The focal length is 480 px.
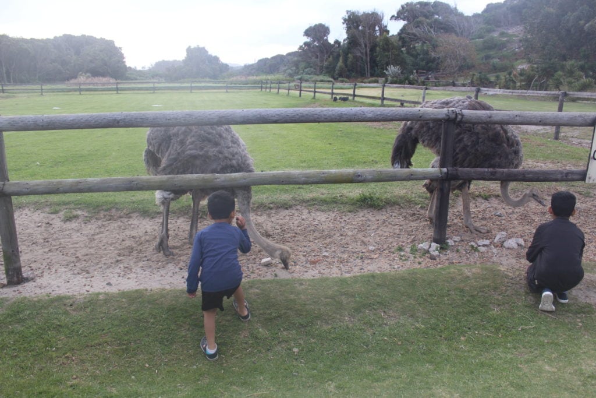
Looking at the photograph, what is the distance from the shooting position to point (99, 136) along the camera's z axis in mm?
13602

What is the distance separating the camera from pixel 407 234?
5.70m

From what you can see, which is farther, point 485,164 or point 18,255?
point 485,164

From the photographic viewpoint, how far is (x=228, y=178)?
4297mm

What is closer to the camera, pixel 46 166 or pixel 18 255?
pixel 18 255

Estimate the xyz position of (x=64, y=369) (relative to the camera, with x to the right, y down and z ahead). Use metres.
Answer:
(-1.55, 1.12, 3.16)

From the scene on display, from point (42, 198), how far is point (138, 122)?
386cm

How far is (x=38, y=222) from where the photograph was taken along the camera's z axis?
20.2 feet

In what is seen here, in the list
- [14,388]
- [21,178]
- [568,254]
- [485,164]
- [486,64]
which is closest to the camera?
[14,388]

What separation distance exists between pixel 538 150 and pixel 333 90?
1842 centimetres

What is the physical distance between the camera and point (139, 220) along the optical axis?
6.32 m

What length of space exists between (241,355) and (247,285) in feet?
2.99

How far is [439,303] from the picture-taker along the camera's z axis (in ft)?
12.8

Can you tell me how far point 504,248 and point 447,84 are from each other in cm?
3224

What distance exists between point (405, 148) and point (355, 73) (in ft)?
165

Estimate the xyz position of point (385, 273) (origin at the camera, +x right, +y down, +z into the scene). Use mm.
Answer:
(802, 682, 4367)

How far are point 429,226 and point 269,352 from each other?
3.32m

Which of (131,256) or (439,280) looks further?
(131,256)

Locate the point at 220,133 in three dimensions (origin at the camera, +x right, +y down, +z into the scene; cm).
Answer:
(-83, -71, 512)

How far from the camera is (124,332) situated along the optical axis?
350 cm

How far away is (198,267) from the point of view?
10.5 ft

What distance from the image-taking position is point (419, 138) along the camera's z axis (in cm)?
612

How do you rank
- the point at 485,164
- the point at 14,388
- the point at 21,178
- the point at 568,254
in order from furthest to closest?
1. the point at 21,178
2. the point at 485,164
3. the point at 568,254
4. the point at 14,388
